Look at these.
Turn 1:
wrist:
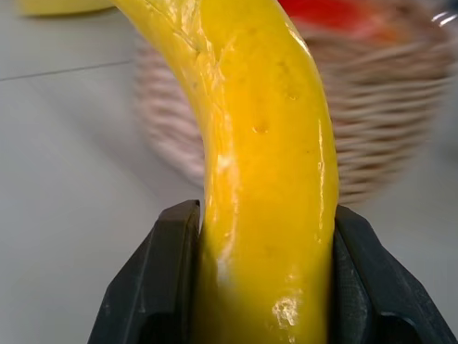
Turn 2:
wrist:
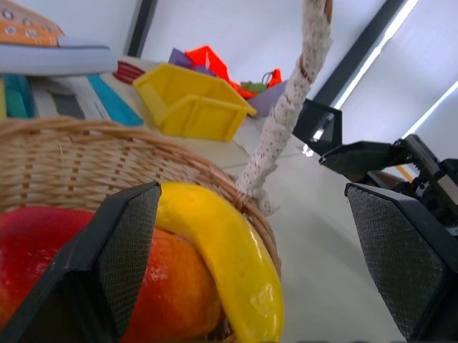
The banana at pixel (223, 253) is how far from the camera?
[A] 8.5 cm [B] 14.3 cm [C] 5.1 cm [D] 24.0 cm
[B] 14.3 cm
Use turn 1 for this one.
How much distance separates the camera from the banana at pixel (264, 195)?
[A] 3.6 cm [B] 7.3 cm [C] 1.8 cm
[B] 7.3 cm
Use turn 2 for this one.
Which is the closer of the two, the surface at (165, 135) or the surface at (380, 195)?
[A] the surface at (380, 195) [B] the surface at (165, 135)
[A] the surface at (380, 195)
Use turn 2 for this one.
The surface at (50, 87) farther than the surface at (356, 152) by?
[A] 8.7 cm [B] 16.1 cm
[B] 16.1 cm
